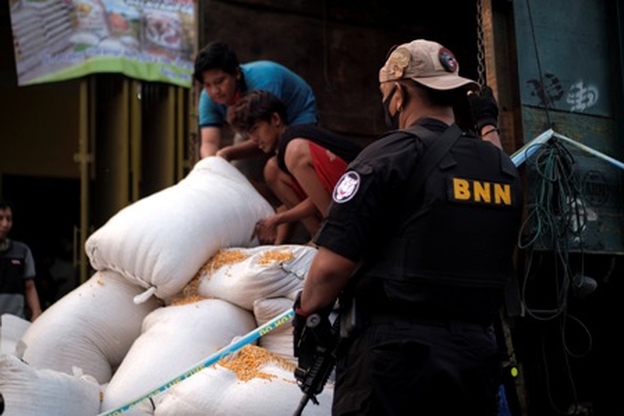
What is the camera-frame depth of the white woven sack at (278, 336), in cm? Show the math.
Edge pixels: (288, 298), (291, 363)
Real size across the line of sight ≈ 27.3 cm
Apparent size = sqrt((291 - 288)^2 + (363 - 298)^2) = 65 px
Focal length ≈ 850 px
Depth = focal length * real size / apparent size = 850 * 27.3 / 65 = 357.0 cm
